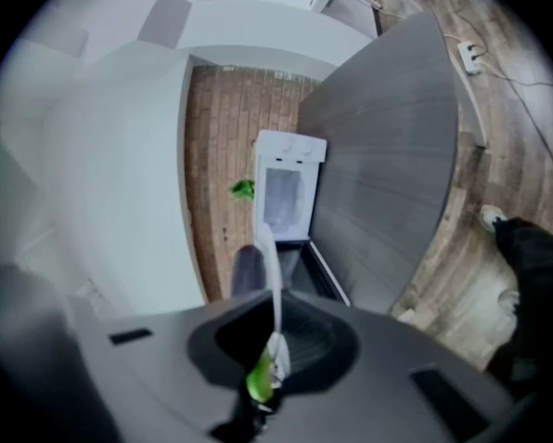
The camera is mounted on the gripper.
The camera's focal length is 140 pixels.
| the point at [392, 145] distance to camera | 22.3 centimetres |
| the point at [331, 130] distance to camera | 42.5 centimetres |
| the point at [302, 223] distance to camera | 58.6 centimetres |
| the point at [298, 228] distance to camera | 61.5 centimetres |
